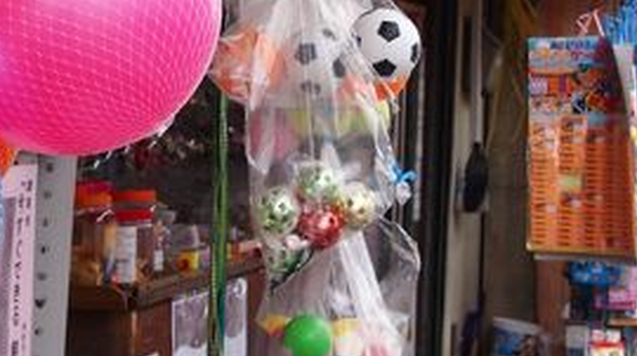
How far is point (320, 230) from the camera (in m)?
3.68
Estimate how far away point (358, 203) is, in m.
3.72
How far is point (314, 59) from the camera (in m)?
3.67
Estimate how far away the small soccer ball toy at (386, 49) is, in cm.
400.8
